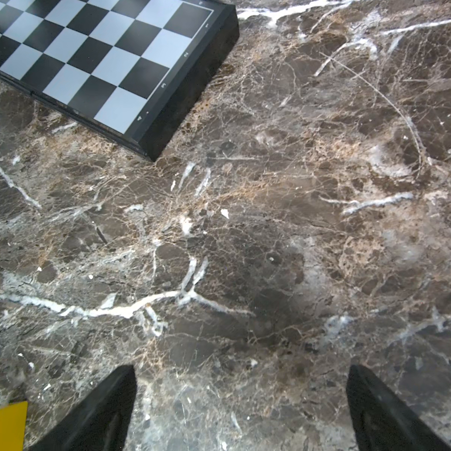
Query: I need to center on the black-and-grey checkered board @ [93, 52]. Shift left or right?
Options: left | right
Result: left
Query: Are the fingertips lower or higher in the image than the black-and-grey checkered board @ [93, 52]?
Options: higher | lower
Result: lower
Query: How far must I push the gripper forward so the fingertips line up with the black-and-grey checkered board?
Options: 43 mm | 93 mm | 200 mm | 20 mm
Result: 200 mm
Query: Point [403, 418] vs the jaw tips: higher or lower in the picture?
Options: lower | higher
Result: lower
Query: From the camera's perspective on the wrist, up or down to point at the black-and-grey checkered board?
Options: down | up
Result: up
